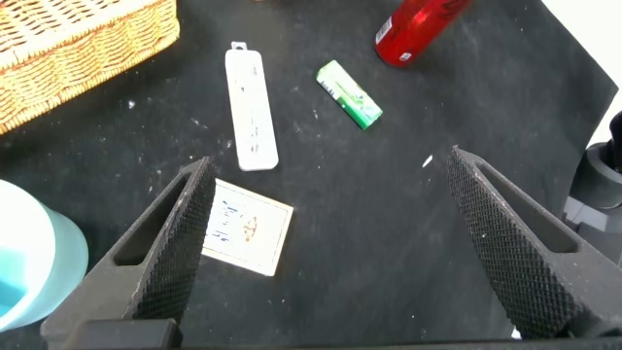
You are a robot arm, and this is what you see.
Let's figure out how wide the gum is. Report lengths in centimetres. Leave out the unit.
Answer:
3.1
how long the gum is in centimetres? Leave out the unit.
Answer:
8.2
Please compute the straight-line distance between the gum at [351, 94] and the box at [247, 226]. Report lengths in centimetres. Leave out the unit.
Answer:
18.3
